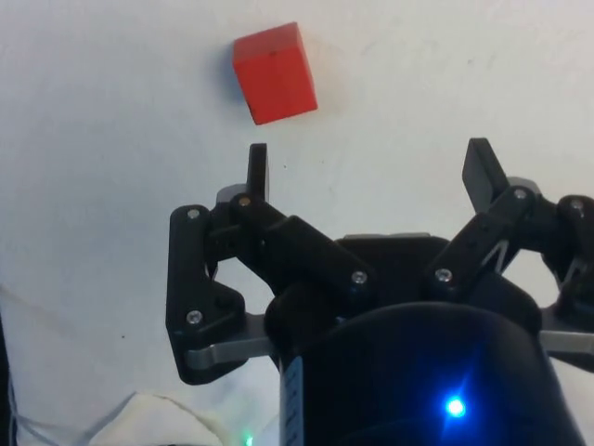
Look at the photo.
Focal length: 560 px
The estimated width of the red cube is 51 millimeters.
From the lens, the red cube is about 394 millimeters away.
